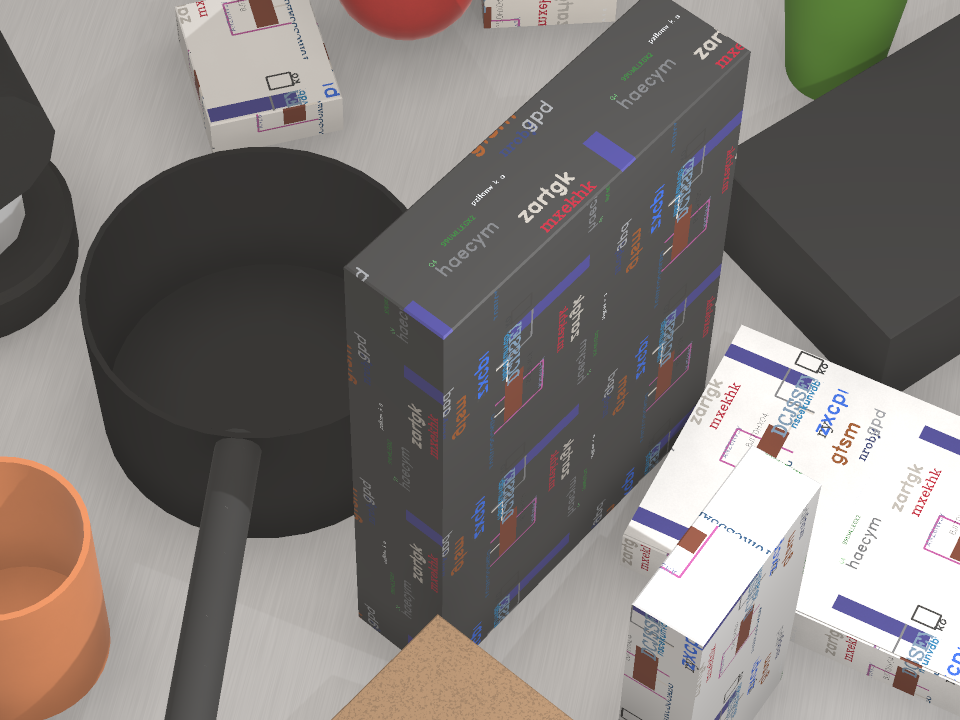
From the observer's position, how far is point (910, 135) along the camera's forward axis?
151.9cm

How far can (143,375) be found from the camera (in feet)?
4.929

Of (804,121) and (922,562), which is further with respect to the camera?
(804,121)

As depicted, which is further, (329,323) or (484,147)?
(329,323)

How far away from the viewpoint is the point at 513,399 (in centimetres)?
127.2

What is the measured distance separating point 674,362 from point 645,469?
80mm

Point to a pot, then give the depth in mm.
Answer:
[227,350], 1512 mm

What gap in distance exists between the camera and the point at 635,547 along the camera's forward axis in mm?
1429

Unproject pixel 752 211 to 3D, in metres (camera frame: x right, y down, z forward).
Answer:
(0.137, -0.075, 1.504)

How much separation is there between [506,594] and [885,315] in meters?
0.232

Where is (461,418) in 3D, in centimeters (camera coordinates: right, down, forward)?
(-0.8, 2.4, 123.7)

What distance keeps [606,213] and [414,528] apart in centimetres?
17.7

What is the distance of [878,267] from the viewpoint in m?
1.472

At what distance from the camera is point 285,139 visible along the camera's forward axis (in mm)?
1589

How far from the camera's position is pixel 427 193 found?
1213 mm

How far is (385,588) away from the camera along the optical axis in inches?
54.49

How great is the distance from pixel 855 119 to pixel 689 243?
225 mm
